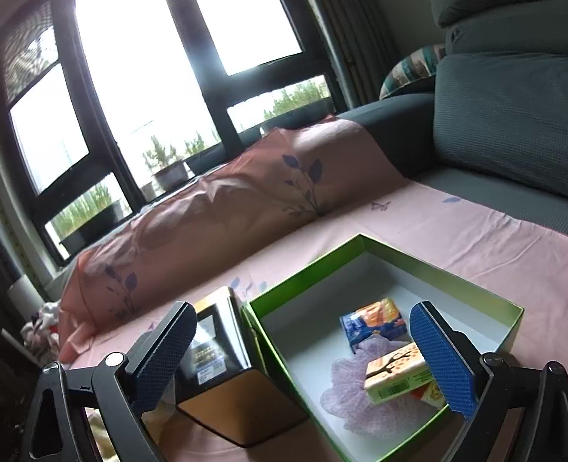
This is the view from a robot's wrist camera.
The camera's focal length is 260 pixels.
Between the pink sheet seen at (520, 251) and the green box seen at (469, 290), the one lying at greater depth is the pink sheet.
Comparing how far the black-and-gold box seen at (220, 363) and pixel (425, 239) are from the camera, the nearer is the black-and-gold box seen at (220, 363).
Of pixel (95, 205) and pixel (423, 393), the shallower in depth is pixel (423, 393).
